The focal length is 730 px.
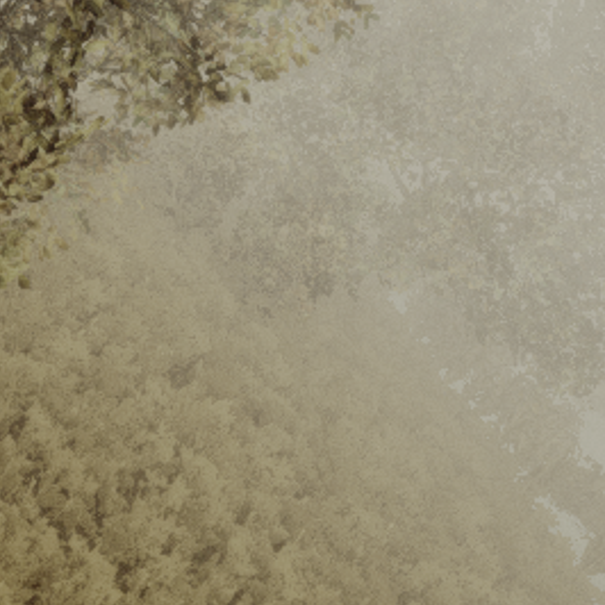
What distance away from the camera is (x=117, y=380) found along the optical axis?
9.35m

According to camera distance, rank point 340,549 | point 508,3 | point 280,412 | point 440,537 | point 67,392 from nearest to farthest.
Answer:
point 67,392
point 340,549
point 280,412
point 440,537
point 508,3

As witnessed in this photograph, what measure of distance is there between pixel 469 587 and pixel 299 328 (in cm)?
517

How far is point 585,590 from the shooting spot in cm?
1644

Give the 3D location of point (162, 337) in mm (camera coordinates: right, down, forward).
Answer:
(-2163, 494, 11185)

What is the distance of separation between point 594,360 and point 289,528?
40.9 feet

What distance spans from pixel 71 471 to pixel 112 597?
1407mm

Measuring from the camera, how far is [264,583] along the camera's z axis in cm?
930

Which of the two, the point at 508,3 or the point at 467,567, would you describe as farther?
the point at 508,3

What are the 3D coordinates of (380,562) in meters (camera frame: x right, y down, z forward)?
(0.87, 3.23, 10.81)

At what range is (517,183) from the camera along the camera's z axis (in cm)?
1702

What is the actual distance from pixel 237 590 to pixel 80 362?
9.60ft

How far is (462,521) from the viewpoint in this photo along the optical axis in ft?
46.5

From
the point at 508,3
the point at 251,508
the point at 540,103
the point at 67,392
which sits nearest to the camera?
the point at 67,392

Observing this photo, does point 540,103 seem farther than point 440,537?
Yes

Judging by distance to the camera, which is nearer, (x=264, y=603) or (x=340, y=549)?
(x=264, y=603)

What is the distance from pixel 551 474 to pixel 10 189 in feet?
54.1

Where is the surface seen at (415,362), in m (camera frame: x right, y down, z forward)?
(2.61, 1.30, 19.81)

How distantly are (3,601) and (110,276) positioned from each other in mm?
6411

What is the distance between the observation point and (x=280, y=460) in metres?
10.9

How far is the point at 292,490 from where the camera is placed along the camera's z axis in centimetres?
1120

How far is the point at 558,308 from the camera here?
17771 mm

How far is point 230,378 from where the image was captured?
10.8 m
